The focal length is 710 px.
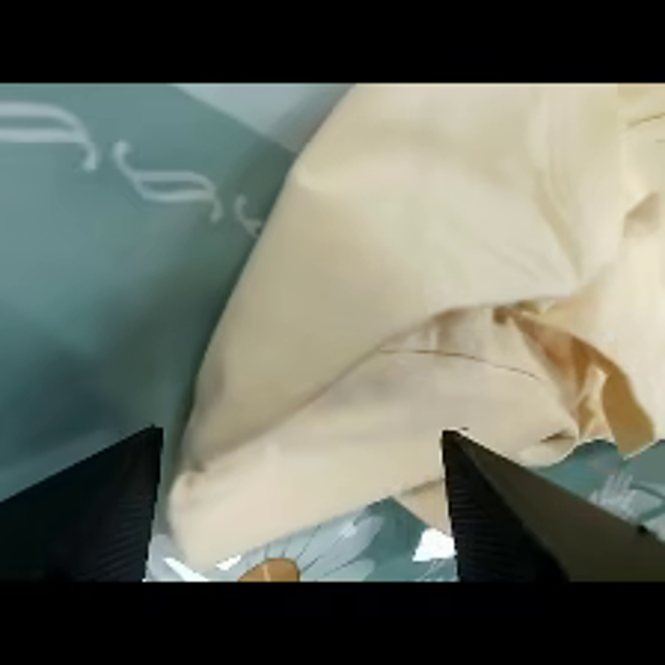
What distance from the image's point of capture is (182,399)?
152mm

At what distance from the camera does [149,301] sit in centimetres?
13.5

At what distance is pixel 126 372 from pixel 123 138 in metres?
0.046

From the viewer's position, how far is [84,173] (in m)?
0.115

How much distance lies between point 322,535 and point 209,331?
0.385ft

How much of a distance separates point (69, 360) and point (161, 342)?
0.019m

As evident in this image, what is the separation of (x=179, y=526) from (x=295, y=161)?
0.087 meters

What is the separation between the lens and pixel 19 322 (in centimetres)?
12.0

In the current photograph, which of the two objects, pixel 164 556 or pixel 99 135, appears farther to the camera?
pixel 164 556

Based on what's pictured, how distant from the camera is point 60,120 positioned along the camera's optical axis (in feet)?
0.356

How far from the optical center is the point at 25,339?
12.2 centimetres

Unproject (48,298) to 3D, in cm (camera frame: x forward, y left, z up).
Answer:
(12.1, 4.4, 0.8)

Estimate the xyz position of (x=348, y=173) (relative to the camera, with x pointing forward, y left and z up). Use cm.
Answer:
(14.8, -0.8, 3.5)

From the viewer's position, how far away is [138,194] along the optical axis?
0.403 feet

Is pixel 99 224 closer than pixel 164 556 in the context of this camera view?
Yes

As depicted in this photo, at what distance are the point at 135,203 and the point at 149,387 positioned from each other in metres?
0.040

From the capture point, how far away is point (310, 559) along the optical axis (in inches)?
9.48

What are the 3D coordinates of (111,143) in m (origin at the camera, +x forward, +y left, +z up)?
(0.115, 0.032, 0.032)

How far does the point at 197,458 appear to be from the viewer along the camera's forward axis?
159 mm

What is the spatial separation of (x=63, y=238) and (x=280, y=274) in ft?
0.150
